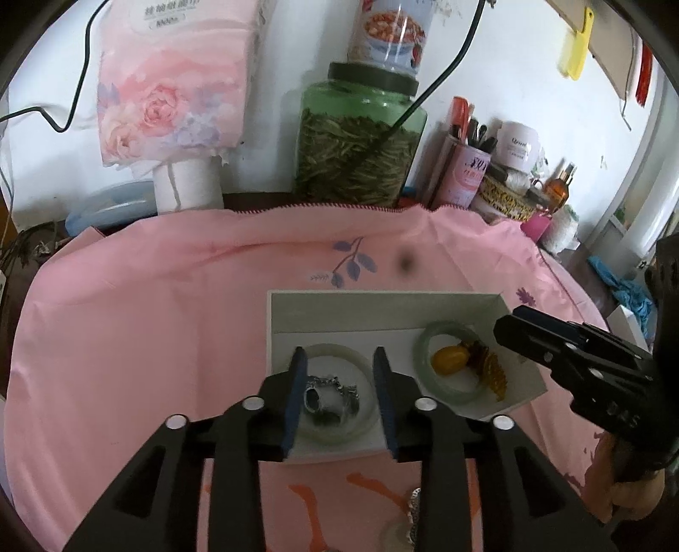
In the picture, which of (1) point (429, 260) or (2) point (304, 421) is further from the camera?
(1) point (429, 260)

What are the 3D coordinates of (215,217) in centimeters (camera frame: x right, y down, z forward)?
(-10.4, -5.9, 19.3)

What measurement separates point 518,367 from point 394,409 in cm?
14.9

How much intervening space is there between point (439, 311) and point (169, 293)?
0.703 ft

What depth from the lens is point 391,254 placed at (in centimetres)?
26.2

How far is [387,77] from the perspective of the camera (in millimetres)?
158

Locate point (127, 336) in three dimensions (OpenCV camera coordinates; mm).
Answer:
(-161, 36, 145)

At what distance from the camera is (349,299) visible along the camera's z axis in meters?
0.164

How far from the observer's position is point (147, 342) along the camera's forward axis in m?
0.149

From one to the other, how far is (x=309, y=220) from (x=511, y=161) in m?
0.294

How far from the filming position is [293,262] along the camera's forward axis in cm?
21.8

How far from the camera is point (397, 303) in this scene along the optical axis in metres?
0.175

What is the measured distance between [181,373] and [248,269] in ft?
0.315

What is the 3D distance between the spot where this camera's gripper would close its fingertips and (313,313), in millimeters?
44

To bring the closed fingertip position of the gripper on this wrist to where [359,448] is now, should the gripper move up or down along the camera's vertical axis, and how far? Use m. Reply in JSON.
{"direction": "down", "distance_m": 0.063}

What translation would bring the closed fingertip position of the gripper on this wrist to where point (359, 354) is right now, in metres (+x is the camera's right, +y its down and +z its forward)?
(0.013, 0.011, 0.047)

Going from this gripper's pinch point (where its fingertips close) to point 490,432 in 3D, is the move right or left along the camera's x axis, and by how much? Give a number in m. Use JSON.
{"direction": "right", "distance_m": 0.046}

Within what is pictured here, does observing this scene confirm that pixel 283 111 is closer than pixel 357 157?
No

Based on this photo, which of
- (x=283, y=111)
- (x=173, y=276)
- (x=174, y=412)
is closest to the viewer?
(x=174, y=412)

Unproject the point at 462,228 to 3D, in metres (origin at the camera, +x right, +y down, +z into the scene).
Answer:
(0.158, -0.078, 0.306)

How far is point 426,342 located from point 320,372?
0.280ft

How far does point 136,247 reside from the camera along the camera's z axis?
7.02 inches

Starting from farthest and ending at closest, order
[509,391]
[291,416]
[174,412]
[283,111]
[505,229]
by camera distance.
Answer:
[505,229] > [283,111] > [509,391] > [174,412] > [291,416]

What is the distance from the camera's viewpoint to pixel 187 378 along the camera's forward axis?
14.3cm

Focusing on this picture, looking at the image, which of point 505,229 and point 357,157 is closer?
point 357,157

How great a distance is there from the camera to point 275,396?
85mm

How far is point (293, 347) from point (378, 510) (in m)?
0.123
